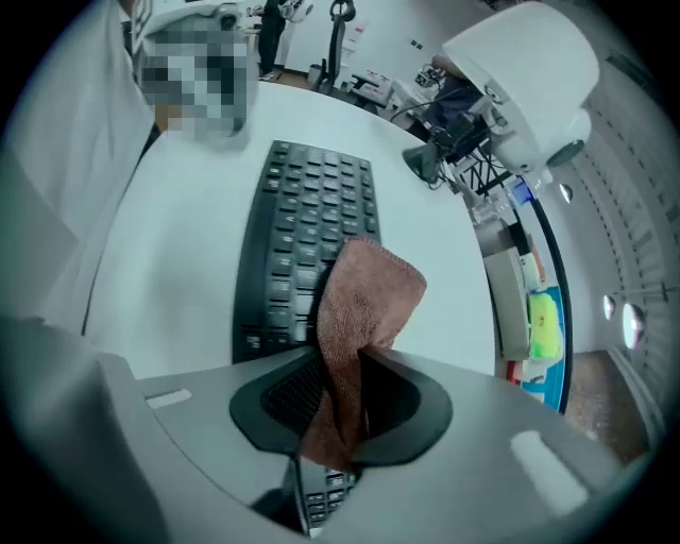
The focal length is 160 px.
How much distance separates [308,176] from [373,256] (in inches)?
4.23

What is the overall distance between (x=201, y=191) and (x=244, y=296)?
0.397 ft

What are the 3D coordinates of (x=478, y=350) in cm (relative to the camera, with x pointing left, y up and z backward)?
(-23.2, -13.8, -20.5)

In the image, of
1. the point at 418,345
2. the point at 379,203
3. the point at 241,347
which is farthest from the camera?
the point at 379,203

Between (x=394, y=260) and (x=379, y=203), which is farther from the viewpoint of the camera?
(x=379, y=203)

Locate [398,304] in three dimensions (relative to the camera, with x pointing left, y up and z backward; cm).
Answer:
(-4.2, -2.6, -11.3)

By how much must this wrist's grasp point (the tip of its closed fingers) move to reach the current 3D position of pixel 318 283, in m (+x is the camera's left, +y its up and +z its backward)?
(0.011, 0.042, -0.016)

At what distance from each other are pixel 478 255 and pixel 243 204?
1.350 ft

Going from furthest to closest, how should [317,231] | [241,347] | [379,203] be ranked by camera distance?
[379,203], [317,231], [241,347]

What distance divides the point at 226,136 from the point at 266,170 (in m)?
0.104

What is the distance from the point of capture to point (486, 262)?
276 millimetres

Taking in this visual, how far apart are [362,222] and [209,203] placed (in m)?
0.151

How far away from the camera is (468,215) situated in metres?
0.313

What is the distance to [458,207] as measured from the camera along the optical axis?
11.80 inches

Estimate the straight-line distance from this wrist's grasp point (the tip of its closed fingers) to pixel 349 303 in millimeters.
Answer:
32

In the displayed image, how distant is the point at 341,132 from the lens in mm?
223

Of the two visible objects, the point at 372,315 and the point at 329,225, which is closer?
the point at 372,315

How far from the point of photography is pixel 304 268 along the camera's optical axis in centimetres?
12.4

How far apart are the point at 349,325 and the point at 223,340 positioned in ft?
0.319

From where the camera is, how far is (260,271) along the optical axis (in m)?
0.112

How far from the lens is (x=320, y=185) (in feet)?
0.493

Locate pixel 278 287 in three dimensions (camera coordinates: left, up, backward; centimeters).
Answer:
(4.6, -1.4, -11.3)

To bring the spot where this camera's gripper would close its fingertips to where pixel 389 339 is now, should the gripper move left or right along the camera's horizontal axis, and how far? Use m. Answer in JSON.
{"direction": "right", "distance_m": 0.043}

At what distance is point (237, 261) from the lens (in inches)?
4.74

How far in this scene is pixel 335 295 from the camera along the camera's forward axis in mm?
110

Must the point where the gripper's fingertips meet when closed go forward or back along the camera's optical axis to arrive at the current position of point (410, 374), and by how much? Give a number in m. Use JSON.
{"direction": "back", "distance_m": 0.041}

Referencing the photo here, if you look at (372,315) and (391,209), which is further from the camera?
(391,209)
